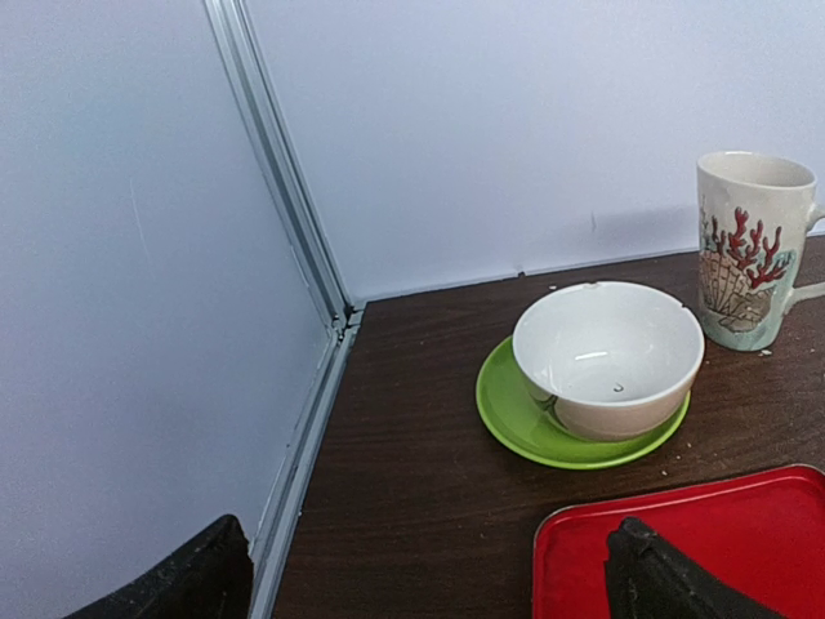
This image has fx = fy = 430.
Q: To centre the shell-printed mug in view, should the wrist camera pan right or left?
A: right
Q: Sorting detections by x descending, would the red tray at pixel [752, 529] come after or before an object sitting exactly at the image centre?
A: before
